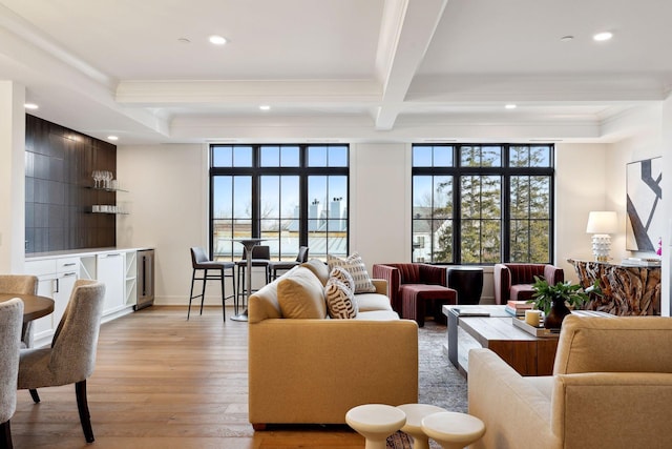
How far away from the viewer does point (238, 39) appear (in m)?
3.87

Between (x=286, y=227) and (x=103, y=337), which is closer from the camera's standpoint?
(x=103, y=337)

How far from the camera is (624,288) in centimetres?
537

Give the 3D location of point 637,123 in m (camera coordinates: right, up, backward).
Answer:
(3.75, 1.25, -5.82)

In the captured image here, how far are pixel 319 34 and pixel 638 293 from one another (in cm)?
448

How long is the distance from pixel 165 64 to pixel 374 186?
3517 mm

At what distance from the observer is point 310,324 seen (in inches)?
105

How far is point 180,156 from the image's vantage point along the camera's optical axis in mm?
7164

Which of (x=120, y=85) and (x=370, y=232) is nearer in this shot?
(x=120, y=85)

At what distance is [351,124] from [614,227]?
3.96 m

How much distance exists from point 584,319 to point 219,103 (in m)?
4.46

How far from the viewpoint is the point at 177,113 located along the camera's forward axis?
21.5ft

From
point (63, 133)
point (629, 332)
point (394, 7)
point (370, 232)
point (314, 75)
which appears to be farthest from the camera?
point (370, 232)

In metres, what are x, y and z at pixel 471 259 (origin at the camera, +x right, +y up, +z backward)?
(2.10, -0.54, -7.23)

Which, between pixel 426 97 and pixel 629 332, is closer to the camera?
pixel 629 332

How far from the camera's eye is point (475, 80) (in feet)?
16.0

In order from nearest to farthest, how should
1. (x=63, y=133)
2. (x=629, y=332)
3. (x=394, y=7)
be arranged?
1. (x=629, y=332)
2. (x=394, y=7)
3. (x=63, y=133)

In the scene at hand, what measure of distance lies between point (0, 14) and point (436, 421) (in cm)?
392

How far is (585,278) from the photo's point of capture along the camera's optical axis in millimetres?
6117

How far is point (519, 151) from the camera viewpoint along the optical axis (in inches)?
286

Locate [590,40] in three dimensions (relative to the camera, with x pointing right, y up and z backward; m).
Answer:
(2.09, 1.51, -3.84)

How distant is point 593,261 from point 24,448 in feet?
21.4

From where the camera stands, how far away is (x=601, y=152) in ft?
23.2
